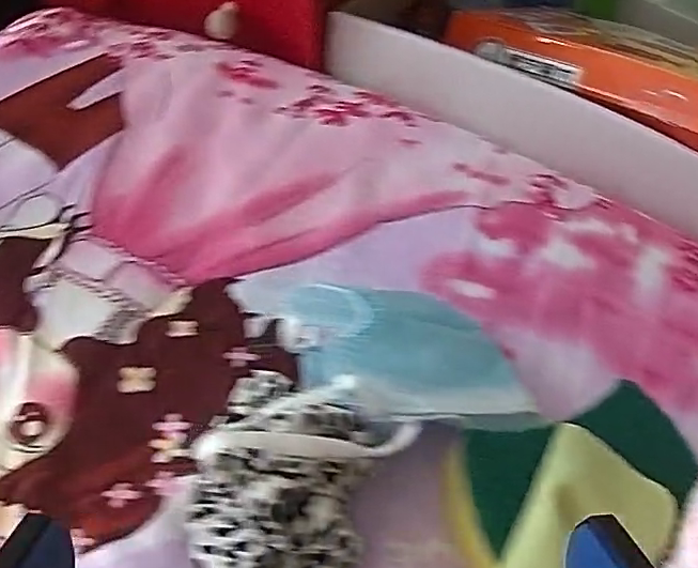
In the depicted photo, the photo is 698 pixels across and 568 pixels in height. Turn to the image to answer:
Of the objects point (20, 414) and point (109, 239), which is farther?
point (109, 239)

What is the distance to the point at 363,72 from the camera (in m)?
0.452

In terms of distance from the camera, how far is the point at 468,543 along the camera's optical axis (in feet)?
0.695

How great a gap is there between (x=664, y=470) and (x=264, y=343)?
17.0cm

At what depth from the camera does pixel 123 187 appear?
330 mm

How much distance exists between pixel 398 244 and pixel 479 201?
0.063 meters

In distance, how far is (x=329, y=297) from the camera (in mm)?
218

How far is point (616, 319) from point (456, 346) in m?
0.114

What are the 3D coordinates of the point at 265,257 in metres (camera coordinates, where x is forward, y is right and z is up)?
(0.309, -0.039, 0.013)

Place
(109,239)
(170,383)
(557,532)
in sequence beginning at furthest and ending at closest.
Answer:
(109,239) > (170,383) > (557,532)

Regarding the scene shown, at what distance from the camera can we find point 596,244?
1.143ft

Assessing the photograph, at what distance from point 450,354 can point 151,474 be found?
0.120 m

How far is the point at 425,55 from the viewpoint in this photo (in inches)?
16.69

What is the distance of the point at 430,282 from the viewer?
1.020 feet

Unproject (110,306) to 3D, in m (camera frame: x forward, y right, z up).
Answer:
(0.276, -0.105, -0.009)

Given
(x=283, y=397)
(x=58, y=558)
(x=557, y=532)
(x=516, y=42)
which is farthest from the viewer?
(x=516, y=42)

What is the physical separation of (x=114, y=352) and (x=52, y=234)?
3.26 inches

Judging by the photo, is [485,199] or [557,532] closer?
[557,532]

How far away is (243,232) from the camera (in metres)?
0.319

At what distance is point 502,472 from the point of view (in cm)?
21.4

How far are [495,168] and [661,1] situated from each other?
0.391 metres

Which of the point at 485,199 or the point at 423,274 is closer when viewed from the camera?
the point at 423,274

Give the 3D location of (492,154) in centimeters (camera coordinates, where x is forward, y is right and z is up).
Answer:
(39.7, 8.9, 8.1)
